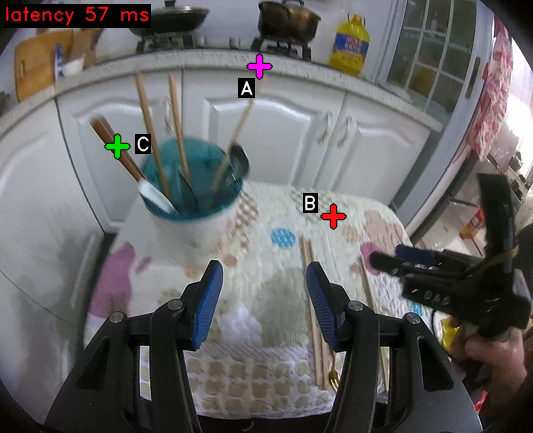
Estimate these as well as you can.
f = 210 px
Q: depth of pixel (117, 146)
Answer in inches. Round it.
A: Roughly 4 inches.
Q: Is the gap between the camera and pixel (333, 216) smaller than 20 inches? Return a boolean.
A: True
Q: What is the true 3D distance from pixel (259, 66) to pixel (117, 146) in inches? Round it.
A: Roughly 16 inches.
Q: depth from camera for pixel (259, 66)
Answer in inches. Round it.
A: Approximately 15 inches.
